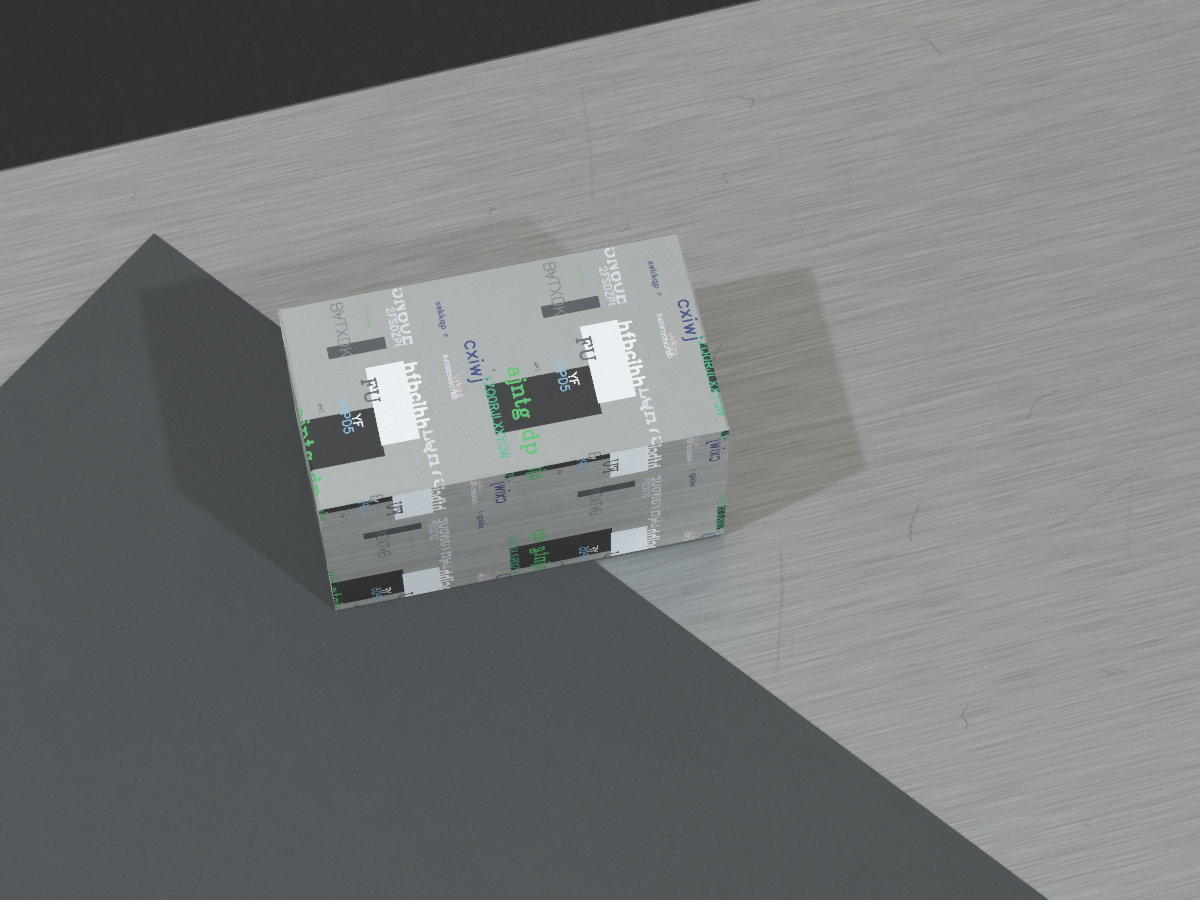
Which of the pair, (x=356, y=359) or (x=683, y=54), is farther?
(x=683, y=54)

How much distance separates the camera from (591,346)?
3.673 ft

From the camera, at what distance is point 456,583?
3.816 ft

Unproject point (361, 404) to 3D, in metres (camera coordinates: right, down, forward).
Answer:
(-0.071, -0.013, 1.111)

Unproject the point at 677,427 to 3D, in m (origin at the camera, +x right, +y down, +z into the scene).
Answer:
(0.023, -0.007, 1.107)

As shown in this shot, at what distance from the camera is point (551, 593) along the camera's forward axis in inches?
45.87

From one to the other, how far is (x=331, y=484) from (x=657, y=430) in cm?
9.7

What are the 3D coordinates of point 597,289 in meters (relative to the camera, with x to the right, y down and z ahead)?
(-0.001, -0.048, 1.128)

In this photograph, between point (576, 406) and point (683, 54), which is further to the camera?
point (683, 54)

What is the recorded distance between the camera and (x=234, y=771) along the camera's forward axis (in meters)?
1.140

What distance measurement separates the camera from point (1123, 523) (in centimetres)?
117.6

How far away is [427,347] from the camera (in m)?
1.120

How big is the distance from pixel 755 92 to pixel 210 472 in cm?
22.4

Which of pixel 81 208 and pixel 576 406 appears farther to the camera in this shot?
pixel 81 208

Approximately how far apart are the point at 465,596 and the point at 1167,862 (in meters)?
0.229

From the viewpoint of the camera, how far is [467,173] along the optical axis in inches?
48.56

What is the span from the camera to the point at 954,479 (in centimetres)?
118.3

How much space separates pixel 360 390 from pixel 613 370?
2.97 inches

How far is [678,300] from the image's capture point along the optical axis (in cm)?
112.6

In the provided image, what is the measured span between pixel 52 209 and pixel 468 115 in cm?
14.0

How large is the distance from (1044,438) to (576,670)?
0.168 m
